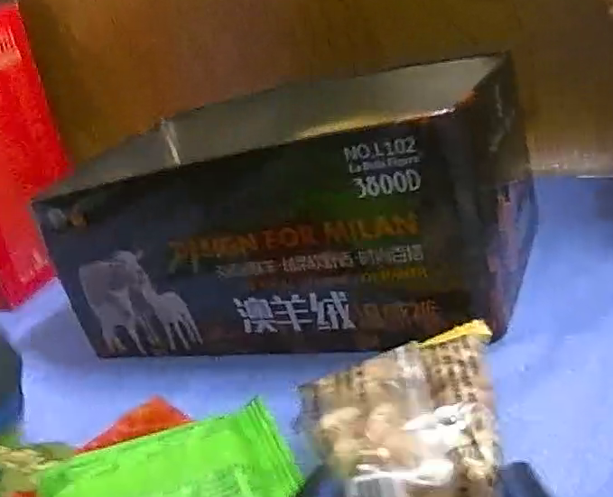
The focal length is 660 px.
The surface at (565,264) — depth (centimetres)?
25.5 cm, roughly.

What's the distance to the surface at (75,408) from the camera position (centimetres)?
Roughly 27.2 cm.

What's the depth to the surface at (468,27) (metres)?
0.350 m from the camera.

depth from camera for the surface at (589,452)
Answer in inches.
I'd estimate 6.2 in.

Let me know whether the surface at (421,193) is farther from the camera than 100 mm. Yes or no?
yes

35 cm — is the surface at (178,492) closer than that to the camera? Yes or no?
yes

